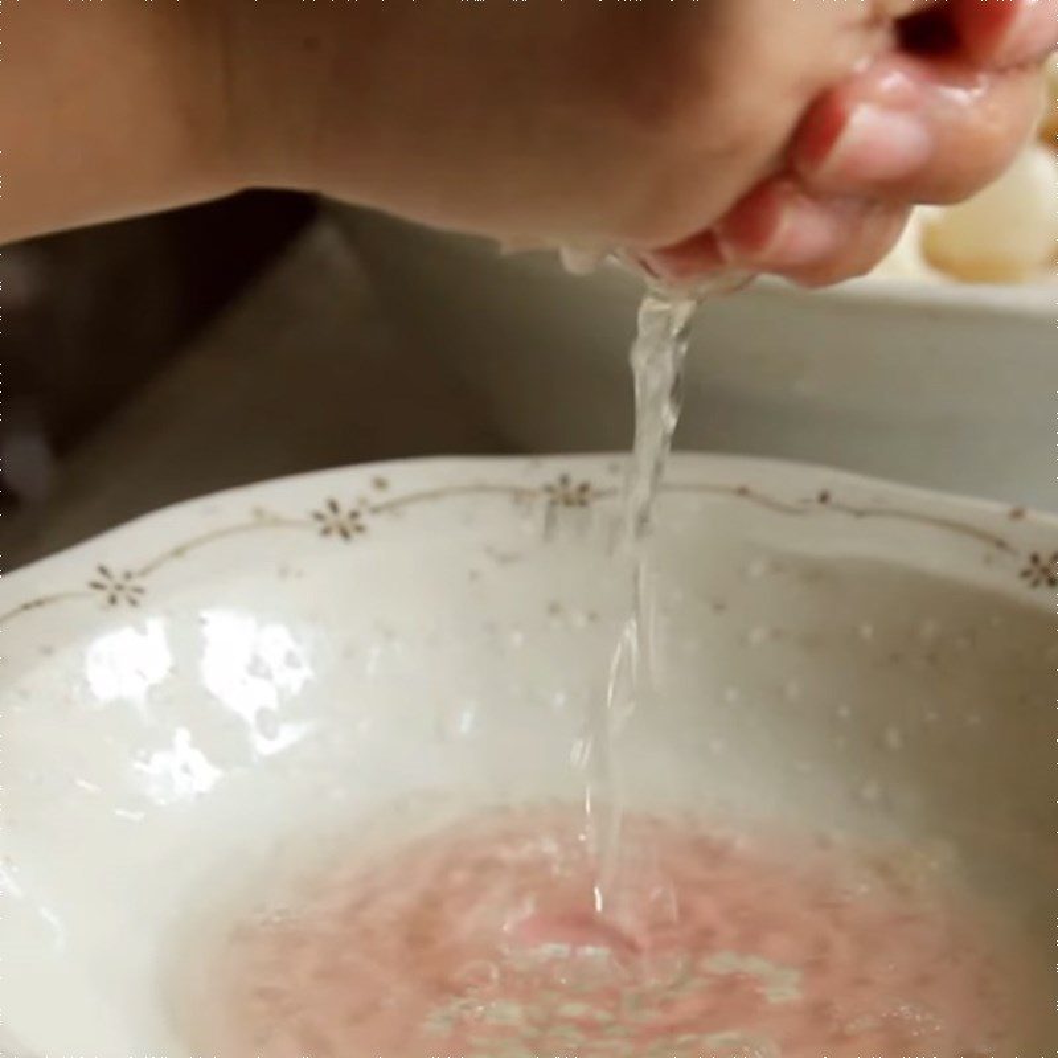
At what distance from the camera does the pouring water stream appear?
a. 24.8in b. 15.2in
b. 15.2in
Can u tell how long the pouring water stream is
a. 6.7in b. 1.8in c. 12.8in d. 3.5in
d. 3.5in
